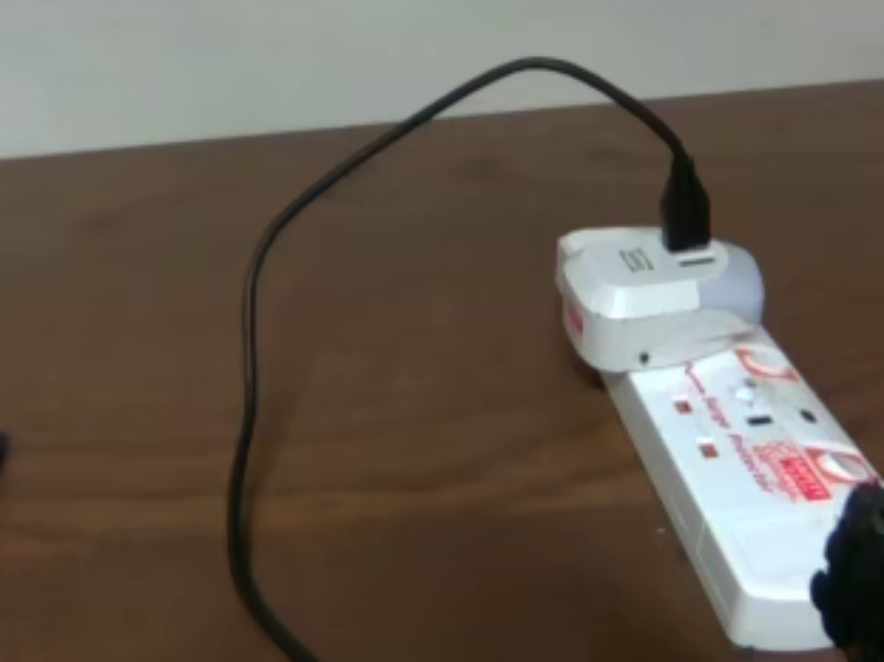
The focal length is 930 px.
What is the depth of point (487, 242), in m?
0.475
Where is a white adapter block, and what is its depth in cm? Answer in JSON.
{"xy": [757, 467], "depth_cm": 29.5}
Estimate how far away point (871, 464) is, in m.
0.325
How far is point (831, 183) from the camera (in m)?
0.496
